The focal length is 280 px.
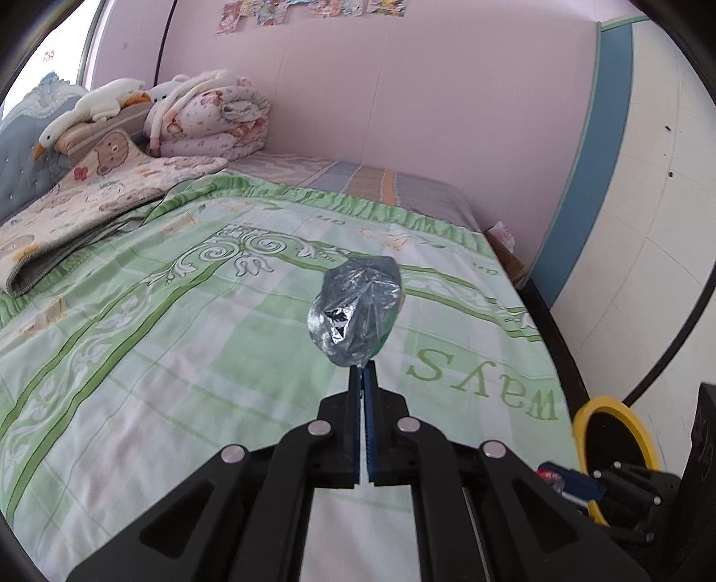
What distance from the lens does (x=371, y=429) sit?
0.08m

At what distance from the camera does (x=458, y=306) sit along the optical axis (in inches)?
15.86

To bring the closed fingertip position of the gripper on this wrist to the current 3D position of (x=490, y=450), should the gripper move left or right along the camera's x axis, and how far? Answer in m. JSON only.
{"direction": "right", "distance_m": 0.038}

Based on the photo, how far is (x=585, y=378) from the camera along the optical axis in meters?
0.82

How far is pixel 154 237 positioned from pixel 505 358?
638 millimetres

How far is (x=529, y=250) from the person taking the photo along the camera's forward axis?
4.798ft

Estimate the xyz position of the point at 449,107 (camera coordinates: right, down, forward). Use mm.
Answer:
(485, -1046, 1125)

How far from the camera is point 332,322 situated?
0.12 m

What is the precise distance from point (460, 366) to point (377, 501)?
0.19m

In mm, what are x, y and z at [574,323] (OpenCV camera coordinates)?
(1007, 85, 988)

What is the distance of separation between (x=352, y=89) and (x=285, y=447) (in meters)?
1.64

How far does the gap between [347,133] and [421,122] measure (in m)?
0.42

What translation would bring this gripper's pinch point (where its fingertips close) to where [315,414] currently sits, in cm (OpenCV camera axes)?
(-3.7, 6.0, 9.3)

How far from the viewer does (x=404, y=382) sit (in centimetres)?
27.0

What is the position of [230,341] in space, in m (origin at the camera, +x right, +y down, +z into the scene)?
(-0.137, 0.039, 0.270)

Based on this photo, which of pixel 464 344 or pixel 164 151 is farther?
pixel 164 151

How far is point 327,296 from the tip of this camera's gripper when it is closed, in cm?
4.1

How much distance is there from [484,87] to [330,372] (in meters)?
1.59

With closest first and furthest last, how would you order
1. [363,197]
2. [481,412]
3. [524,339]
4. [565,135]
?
1. [481,412]
2. [524,339]
3. [363,197]
4. [565,135]

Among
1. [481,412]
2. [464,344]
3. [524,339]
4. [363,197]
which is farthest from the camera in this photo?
[363,197]

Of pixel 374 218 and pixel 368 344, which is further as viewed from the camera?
pixel 374 218

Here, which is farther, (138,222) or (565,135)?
(565,135)

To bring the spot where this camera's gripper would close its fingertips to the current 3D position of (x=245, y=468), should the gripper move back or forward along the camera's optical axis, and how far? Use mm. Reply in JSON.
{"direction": "back", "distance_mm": 70}

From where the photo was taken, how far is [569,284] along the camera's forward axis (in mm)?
1082

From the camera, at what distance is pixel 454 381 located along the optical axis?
0.28m

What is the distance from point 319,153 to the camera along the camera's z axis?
142.4 centimetres

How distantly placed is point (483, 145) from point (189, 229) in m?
1.45
